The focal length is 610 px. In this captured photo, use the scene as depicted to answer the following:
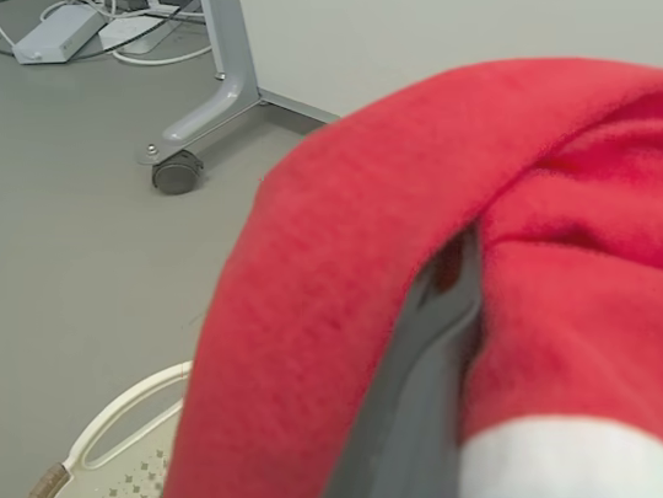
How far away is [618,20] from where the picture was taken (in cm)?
52.0

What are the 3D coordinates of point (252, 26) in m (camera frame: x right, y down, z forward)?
(-0.112, -0.313, 0.870)

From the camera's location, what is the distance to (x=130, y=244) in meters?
0.847

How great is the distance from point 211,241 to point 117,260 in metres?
0.110

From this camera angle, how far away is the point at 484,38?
2.075ft

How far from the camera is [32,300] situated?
797mm

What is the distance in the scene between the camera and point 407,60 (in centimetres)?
72.7

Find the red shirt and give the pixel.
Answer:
(597, 239)

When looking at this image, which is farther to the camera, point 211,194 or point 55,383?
point 211,194

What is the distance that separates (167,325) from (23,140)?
477mm

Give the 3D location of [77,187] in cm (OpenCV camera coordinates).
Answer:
(-34.6, -9.0, 94.3)

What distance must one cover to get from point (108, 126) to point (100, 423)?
69.2 centimetres

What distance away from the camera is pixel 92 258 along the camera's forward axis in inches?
32.86

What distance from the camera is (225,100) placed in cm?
92.8

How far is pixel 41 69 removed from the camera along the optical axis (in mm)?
1203

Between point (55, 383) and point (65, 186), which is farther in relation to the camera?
point (65, 186)

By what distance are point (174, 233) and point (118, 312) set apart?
5.20 inches
